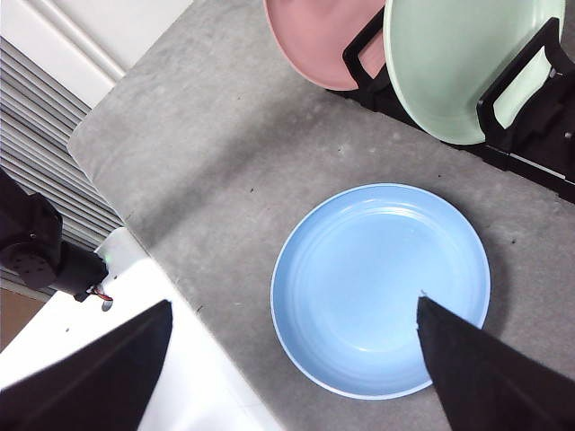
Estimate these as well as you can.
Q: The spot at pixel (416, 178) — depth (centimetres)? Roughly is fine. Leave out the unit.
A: 42
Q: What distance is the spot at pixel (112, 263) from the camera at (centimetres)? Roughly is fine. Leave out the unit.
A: 57
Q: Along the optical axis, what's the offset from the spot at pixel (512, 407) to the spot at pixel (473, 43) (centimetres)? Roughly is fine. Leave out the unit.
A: 29
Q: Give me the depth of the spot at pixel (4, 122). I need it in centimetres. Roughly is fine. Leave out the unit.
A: 131
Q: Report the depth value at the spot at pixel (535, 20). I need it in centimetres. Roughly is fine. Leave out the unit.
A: 38
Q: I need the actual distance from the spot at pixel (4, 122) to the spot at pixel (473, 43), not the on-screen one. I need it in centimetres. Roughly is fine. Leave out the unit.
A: 145
